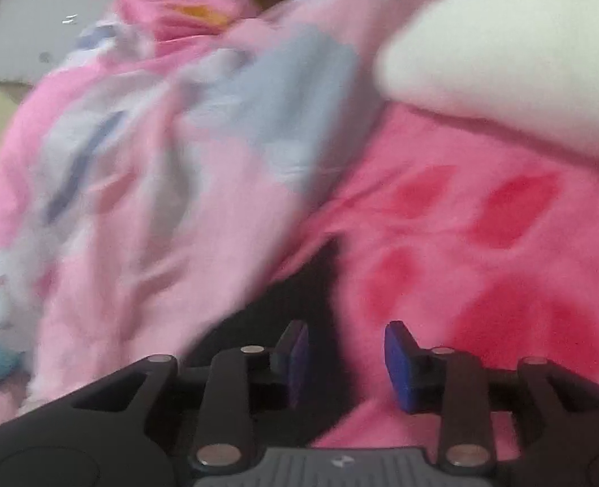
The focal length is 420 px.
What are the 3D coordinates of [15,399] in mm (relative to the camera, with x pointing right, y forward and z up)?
(-710, 811, -386)

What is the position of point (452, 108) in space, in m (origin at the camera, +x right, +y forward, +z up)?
(0.087, 0.222, 0.078)

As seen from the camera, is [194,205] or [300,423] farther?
[194,205]

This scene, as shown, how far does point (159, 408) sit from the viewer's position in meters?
0.075

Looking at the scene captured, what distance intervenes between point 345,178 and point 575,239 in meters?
0.234

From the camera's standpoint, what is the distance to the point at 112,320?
0.410 m

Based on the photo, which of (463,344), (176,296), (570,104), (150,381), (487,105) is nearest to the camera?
(150,381)

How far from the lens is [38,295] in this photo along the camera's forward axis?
2.271 ft

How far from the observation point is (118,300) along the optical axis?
0.408 m

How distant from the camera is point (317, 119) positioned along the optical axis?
35.6cm

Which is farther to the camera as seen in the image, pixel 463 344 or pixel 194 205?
pixel 194 205

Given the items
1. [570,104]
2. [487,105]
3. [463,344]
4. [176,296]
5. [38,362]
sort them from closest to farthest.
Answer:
[570,104] → [463,344] → [487,105] → [176,296] → [38,362]

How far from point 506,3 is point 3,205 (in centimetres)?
83.2

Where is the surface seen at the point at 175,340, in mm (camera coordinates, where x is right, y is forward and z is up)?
(-114, 362, -87)

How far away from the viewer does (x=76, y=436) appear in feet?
0.181

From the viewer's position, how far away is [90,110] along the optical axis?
1.973 feet

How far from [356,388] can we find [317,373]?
0.117 feet

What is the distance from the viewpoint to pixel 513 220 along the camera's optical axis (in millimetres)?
164

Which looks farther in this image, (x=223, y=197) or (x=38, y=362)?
(x=38, y=362)

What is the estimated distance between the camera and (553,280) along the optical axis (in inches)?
5.09

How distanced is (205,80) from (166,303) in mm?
302

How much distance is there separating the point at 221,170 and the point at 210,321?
0.145 metres

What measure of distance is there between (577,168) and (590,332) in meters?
0.076
